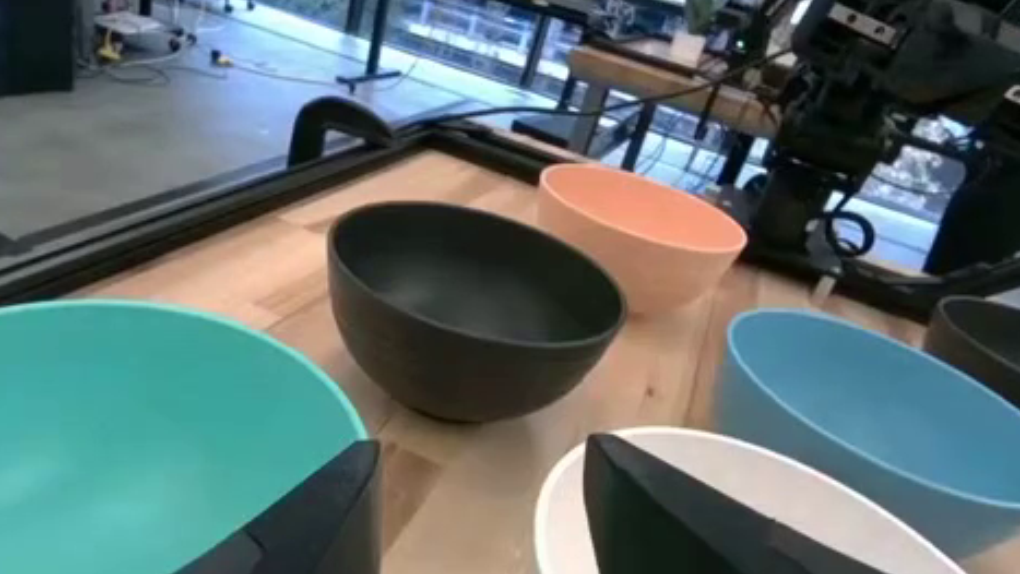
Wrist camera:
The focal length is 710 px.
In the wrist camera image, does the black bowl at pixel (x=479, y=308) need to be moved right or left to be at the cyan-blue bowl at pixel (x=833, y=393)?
Right
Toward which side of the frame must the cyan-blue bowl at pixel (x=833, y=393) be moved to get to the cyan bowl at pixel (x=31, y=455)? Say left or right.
Left
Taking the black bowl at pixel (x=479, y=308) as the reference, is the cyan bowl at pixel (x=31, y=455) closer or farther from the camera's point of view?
Closer
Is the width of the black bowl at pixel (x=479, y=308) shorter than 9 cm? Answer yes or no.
No
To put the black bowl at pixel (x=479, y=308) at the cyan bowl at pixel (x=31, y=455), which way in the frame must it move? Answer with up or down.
Down
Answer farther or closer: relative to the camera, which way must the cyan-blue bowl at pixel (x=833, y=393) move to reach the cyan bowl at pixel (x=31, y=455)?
Closer
